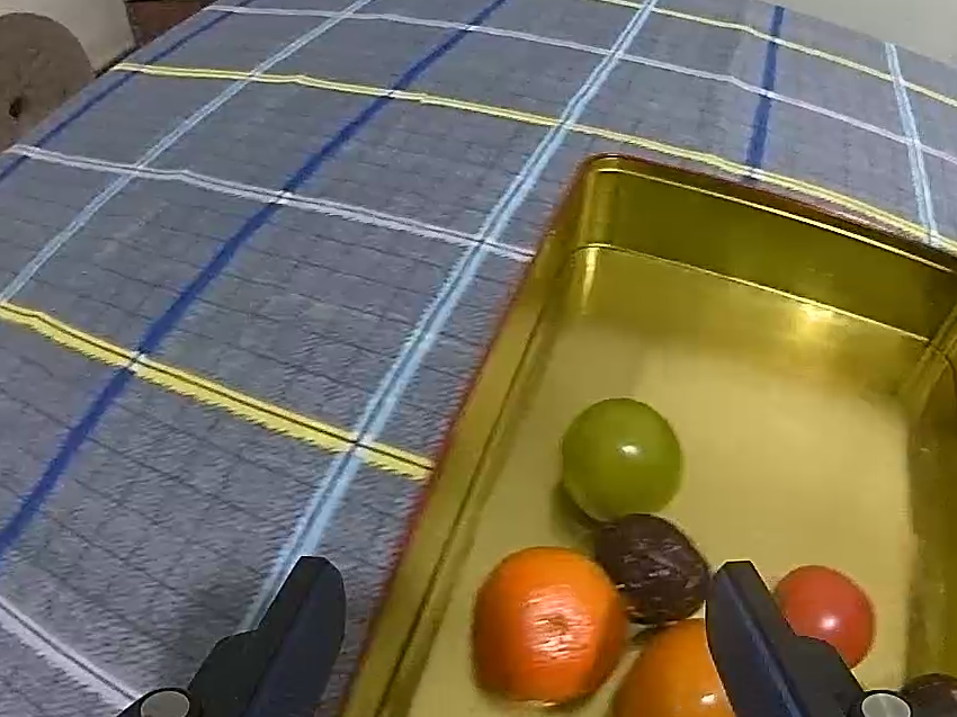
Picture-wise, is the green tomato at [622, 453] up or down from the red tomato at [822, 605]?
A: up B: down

A

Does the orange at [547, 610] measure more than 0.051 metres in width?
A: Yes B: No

B

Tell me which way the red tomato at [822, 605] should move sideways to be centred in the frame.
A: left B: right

A

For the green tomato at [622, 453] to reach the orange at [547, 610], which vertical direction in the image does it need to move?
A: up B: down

B

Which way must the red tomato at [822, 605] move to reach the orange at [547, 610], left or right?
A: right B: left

B

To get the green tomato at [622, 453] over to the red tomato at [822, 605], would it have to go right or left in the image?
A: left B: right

B

